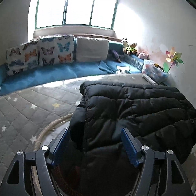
[INFO] pixel (113, 155) → the blue daybed at (49, 74) length (millimetres): 1256
[INFO] depth to the blue daybed at (49, 74) (millimetres): 1101
[INFO] foreground pick, the plain pillow at (92, 49) vs pixel (79, 23): plain pillow at (92, 49)
[INFO] real distance pixel (87, 98) to pixel (79, 23) (millimetres): 2718
